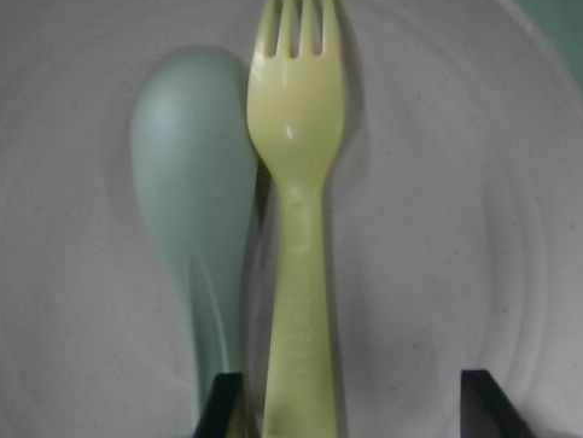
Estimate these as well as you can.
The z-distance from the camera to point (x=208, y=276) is 0.154 m.
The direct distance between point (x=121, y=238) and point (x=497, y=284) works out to 0.109 m.
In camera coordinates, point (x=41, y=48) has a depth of 0.156 m.
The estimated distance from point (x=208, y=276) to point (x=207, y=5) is 0.076 m.
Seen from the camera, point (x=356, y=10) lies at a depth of 0.153 m.
